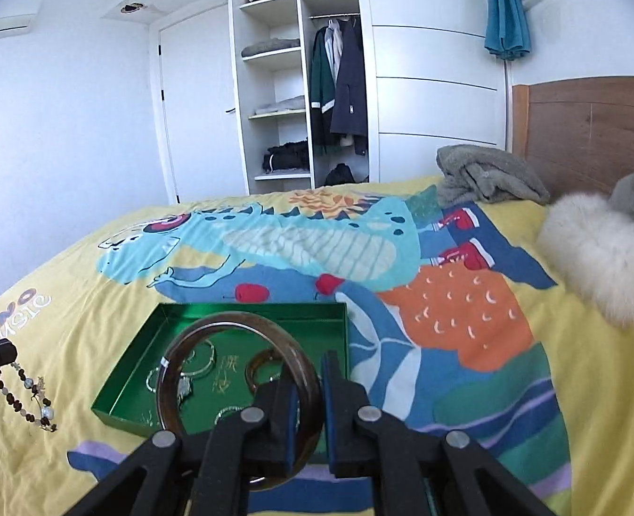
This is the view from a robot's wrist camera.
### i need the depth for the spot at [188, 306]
0.414 m

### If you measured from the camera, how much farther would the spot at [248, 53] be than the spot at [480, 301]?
0.980 m

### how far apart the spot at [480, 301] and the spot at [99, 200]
2.335 m

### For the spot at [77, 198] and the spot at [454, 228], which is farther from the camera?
the spot at [77, 198]

